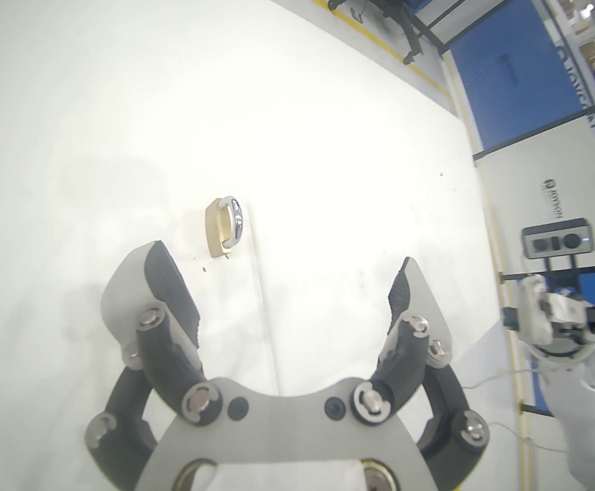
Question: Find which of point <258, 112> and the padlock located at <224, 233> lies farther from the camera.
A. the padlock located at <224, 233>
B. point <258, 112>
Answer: B.

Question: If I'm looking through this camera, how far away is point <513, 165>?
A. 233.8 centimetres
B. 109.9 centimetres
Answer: A.

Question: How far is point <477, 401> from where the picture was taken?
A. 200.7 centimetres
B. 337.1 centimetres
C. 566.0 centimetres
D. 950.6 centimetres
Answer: A.

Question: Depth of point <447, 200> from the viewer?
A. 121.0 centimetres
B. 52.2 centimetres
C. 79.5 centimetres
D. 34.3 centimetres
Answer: B.

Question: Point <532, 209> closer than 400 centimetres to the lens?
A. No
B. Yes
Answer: B.

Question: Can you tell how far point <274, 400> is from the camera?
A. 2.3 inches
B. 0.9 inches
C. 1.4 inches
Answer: A.

